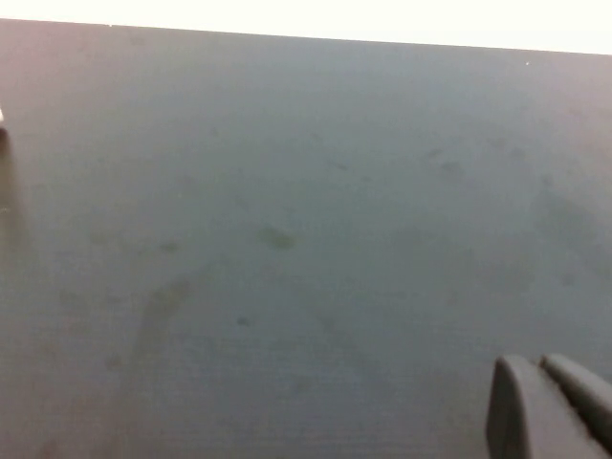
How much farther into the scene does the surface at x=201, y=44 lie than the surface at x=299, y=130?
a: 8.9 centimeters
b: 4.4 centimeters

a

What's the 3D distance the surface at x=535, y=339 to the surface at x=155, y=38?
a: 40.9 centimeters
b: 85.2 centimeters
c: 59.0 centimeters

a

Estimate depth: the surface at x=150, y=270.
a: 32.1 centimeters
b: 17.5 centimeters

a

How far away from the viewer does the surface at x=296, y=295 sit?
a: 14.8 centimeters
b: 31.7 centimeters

b

